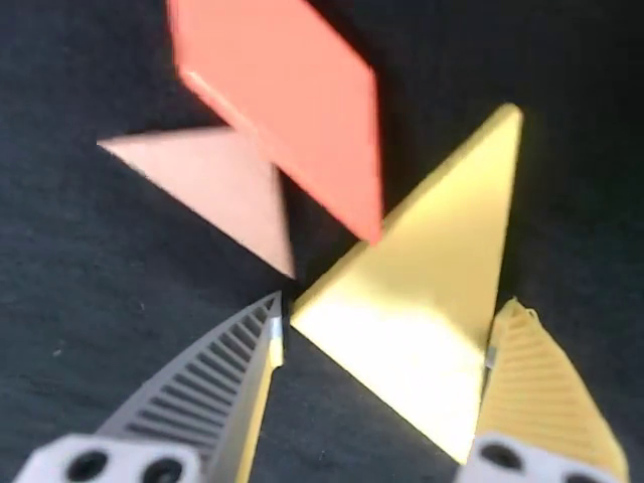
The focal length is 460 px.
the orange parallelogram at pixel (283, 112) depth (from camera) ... 8 cm.
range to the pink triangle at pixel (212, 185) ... 10 cm.
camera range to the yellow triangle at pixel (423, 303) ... 11 cm.
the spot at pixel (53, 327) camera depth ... 12 cm.
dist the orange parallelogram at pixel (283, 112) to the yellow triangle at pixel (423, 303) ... 6 cm.
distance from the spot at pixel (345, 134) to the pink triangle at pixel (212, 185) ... 3 cm.
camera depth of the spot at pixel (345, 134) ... 9 cm.
